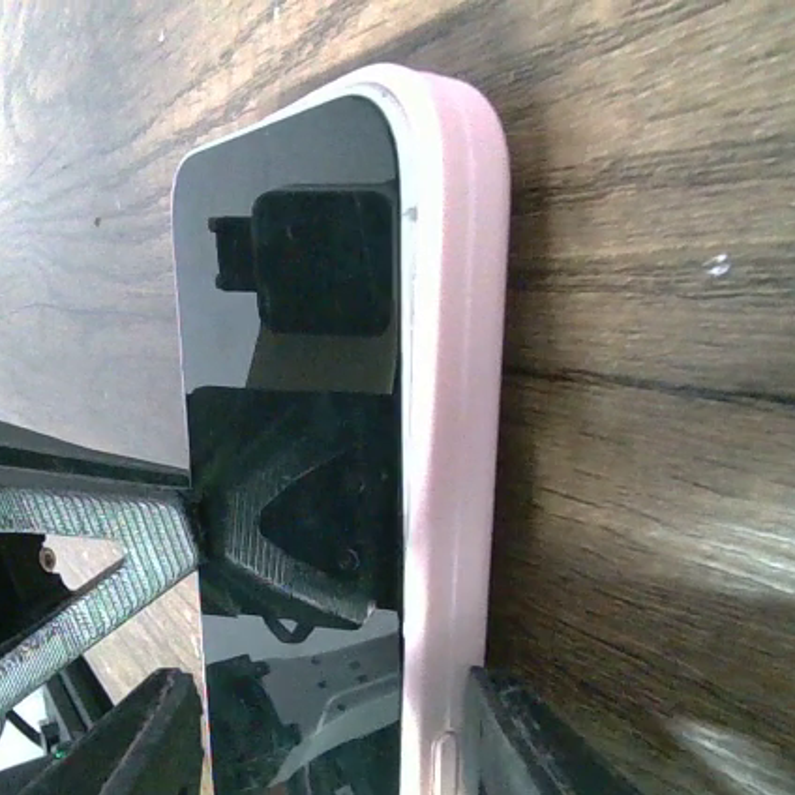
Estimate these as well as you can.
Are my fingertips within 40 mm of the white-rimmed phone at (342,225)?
no
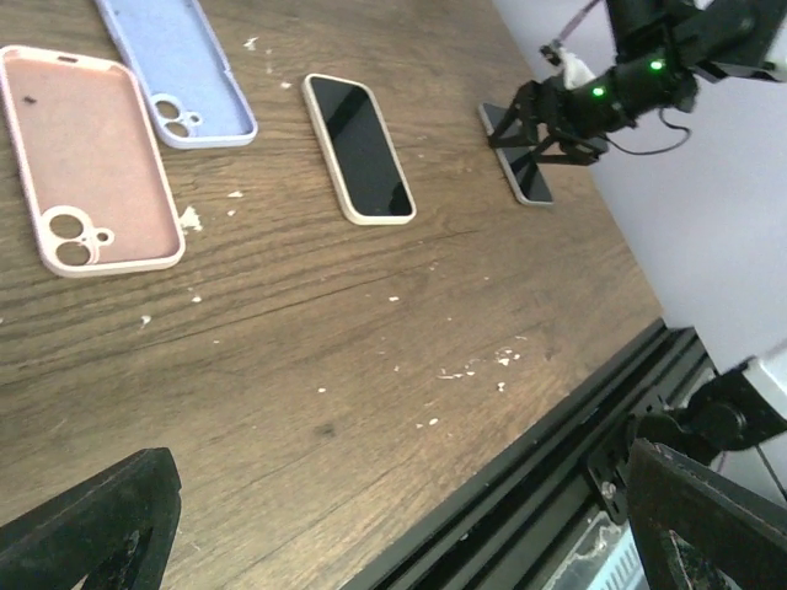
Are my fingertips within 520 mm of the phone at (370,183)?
yes
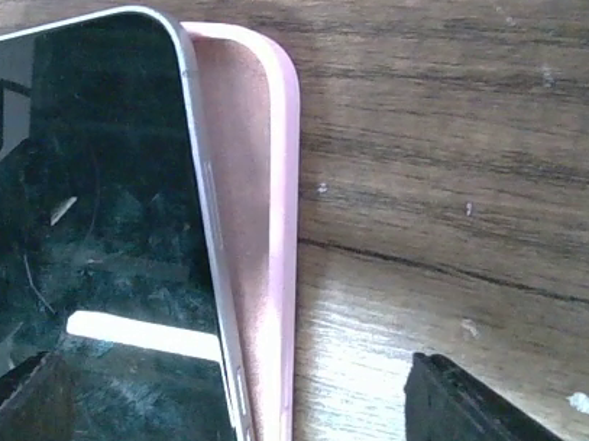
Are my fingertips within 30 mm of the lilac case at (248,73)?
no
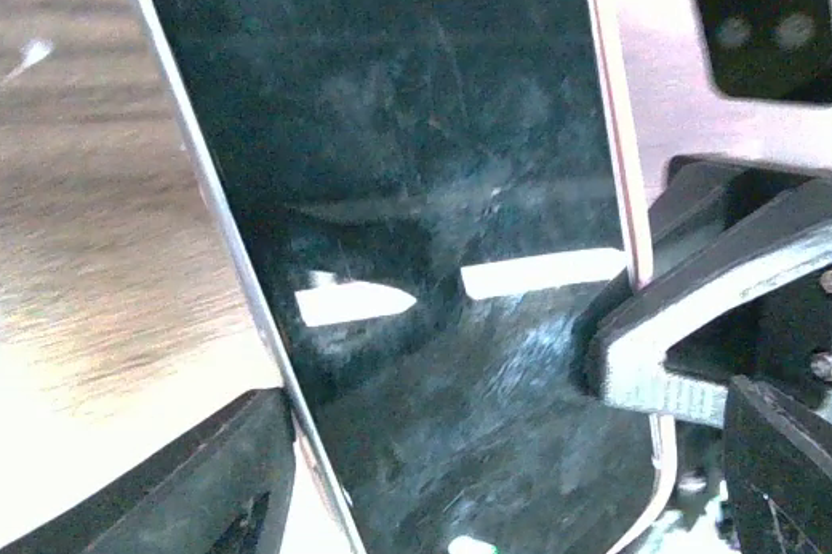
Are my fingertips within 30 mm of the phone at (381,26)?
no
